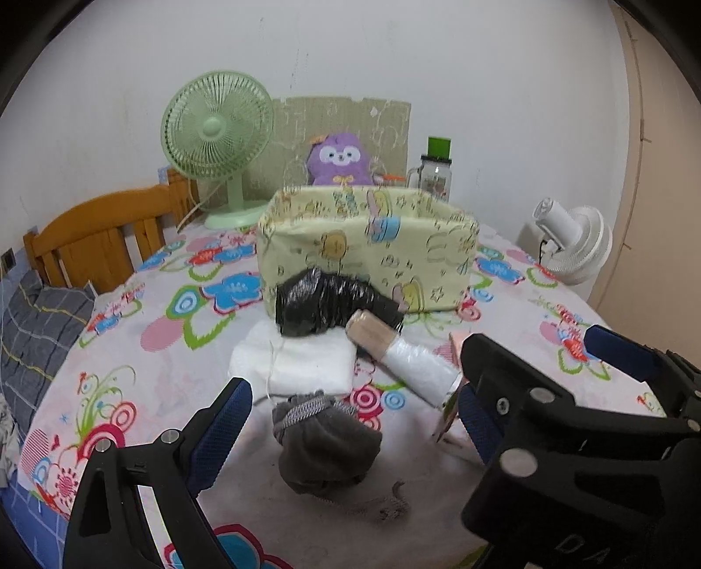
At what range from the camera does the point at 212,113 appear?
0.323m

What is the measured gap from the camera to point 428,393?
0.176m

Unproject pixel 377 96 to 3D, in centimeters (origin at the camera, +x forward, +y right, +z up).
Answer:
(52.4, 6.1, 52.7)

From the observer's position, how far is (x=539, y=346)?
0.229 meters

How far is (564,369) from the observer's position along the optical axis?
0.200m

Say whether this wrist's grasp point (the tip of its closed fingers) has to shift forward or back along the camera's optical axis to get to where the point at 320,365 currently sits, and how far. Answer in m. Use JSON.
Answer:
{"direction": "forward", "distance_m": 0.048}

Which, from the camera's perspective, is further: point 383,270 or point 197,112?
point 197,112

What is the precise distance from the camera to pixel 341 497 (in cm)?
12.5

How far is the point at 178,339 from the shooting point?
8.89 inches

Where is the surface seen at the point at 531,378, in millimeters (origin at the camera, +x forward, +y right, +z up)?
(64, 52, -21)

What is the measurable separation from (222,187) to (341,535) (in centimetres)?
73.6

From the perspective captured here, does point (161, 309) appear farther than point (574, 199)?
No

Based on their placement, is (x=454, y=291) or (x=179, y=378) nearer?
(x=179, y=378)

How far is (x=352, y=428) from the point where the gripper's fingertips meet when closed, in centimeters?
2.7

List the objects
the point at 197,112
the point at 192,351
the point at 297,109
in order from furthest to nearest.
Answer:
the point at 297,109 > the point at 197,112 > the point at 192,351

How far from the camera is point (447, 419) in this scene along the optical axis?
0.540ft

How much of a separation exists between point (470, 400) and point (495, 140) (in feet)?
2.723

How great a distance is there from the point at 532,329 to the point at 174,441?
31.6 cm

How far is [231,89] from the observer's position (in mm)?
311

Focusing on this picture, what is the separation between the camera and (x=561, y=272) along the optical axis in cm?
63.1

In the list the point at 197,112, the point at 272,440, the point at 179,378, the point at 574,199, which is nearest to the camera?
the point at 272,440

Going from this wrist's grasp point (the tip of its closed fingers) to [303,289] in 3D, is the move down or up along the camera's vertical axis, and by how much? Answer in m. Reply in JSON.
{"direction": "up", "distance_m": 0.046}

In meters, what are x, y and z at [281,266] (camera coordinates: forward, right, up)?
(0.211, -0.058, 0.032)

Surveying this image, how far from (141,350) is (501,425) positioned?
0.961ft

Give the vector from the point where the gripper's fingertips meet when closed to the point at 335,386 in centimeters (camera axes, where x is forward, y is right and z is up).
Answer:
(4.2, -1.1, -1.8)

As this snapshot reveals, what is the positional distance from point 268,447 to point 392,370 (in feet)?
0.335

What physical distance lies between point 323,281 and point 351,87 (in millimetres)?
603
